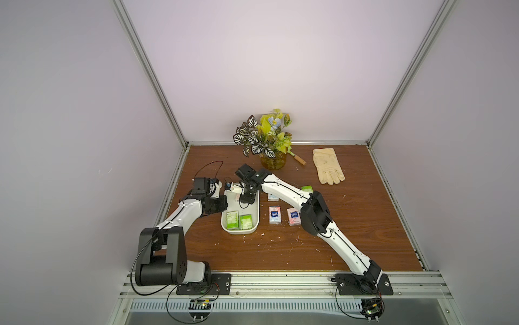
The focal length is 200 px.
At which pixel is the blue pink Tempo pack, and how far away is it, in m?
(275, 211), 0.913 m
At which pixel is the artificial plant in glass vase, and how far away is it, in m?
(267, 137), 0.945 m
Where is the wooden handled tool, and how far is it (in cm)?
(300, 161), 112.8 cm
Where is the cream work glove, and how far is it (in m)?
(330, 172), 1.081 m
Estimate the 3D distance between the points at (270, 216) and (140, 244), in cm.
55.3
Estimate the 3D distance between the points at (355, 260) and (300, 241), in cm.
25.1
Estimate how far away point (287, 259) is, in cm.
81.0
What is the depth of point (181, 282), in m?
0.454
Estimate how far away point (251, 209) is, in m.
0.901
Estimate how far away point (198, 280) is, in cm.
62.3
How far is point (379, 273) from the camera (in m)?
0.655
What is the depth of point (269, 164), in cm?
109.8
